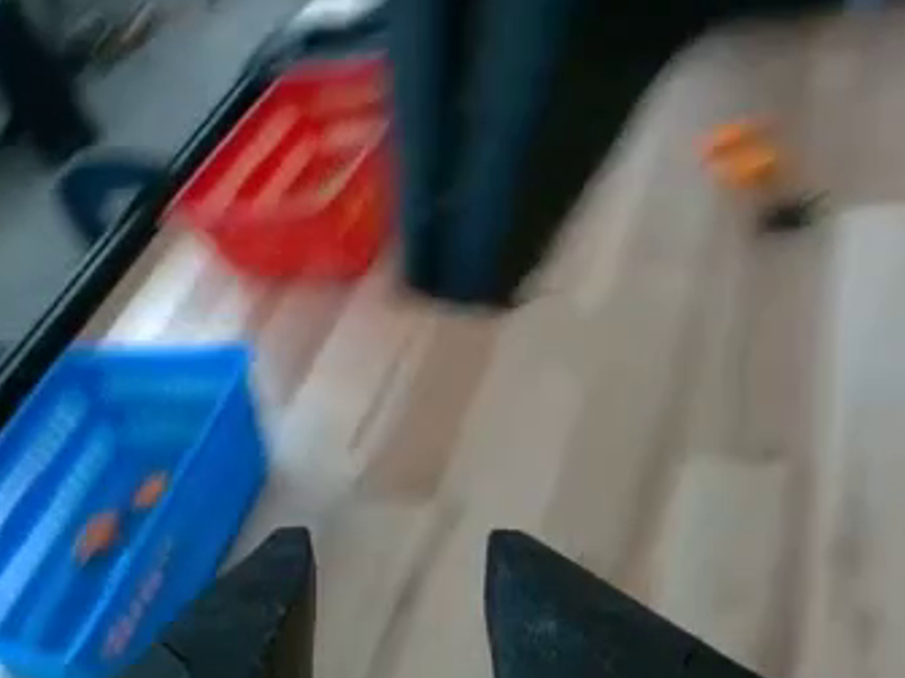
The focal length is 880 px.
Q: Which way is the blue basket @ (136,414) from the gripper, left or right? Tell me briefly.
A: The side of the gripper that the blue basket @ (136,414) is on is the left.
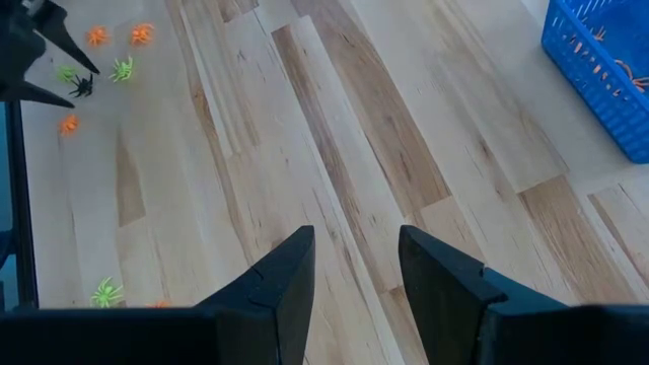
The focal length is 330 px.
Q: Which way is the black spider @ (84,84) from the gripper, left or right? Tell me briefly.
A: The side of the gripper that the black spider @ (84,84) is on is the left.
